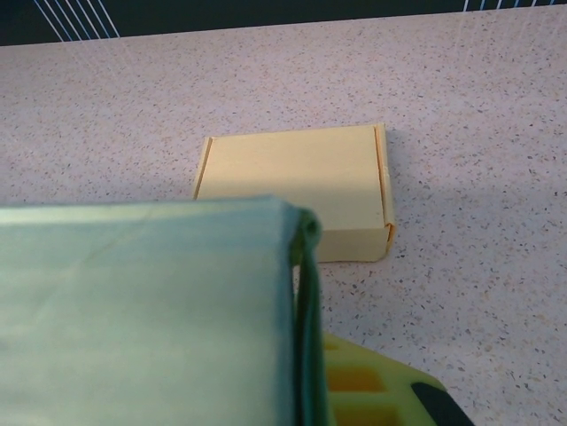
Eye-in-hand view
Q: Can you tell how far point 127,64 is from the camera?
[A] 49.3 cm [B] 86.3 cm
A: [A]
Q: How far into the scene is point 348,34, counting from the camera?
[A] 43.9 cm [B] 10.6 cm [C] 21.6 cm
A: [A]
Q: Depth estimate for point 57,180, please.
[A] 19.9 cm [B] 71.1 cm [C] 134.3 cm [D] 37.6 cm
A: [D]
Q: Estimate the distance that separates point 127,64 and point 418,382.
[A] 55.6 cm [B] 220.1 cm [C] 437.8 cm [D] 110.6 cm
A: [A]
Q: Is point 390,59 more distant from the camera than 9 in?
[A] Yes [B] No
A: [A]
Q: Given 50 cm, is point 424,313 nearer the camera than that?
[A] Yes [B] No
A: [A]
